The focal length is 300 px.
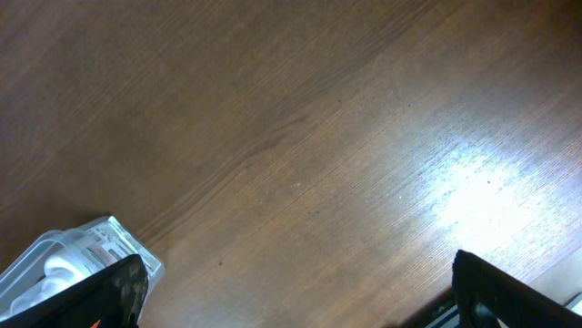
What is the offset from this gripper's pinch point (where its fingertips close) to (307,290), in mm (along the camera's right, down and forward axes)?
(27, 142, 315)

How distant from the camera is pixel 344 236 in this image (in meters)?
0.398

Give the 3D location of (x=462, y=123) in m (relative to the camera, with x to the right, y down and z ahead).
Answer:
(0.222, -0.050, 0.374)

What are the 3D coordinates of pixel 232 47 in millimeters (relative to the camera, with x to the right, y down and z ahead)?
(-69, -141, 362)

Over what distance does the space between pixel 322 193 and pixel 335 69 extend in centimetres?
15.8

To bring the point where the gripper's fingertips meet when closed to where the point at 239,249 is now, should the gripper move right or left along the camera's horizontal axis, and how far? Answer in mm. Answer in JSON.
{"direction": "left", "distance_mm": 66}

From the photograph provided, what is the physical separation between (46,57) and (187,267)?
1.058ft

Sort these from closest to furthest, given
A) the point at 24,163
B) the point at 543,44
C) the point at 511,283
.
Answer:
1. the point at 511,283
2. the point at 543,44
3. the point at 24,163

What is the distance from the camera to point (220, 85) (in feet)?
1.210

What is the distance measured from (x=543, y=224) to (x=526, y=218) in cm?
2.4

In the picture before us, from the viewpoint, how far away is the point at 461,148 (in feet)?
1.243

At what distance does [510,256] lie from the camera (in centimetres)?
40.0

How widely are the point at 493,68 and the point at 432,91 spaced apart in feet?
0.260

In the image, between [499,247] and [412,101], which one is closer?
[412,101]

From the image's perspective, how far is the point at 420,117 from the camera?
0.373 metres

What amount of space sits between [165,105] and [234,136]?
9.4cm

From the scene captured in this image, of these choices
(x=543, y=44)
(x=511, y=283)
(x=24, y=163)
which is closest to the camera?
(x=511, y=283)

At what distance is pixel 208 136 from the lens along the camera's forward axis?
0.378 meters

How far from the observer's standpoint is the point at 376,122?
37.5 cm

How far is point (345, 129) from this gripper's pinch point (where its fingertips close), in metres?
0.301

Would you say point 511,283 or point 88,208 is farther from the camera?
point 88,208

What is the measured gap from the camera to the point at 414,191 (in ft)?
1.274

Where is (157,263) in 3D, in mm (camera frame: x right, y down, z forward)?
(-175, 135, 394)

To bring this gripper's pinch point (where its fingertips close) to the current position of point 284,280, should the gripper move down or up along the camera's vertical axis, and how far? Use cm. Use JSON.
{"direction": "down", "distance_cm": 12.7}

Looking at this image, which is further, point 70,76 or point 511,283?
point 70,76

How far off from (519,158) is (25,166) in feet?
2.128

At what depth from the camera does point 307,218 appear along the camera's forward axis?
15.53 inches
